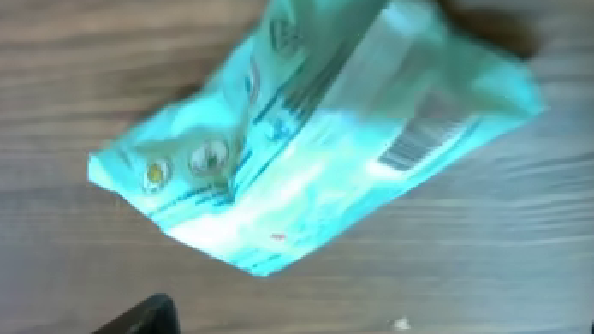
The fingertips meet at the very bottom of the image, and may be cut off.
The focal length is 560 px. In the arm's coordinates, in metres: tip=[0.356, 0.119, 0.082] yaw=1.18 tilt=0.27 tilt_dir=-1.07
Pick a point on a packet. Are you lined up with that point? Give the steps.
Packet: pixel (355, 96)
Where the gripper would land: (422, 121)
Offset right in the picture ≈ -0.017 m
Offset up in the picture ≈ 0.007 m
Picture right, in the arm's axes = (cos(yaw), sin(yaw)) = (cos(1.18), sin(1.18)) = (0.381, 0.925)
Picture up, in the arm's axes = (-sin(yaw), cos(yaw)) = (-0.925, 0.381)
Move = offset right * picture right + offset up * picture up = -0.017 * (0.381, 0.925) + 0.007 * (-0.925, 0.381) = (-0.013, -0.013) m
New position = tip + move = (0.356, 0.119) + (-0.013, -0.013) = (0.343, 0.106) m
Distance to move = sqrt((-0.013)^2 + (-0.013)^2) = 0.018 m
Lined up (within 0.02 m)? 0.018 < 0.02, so yes
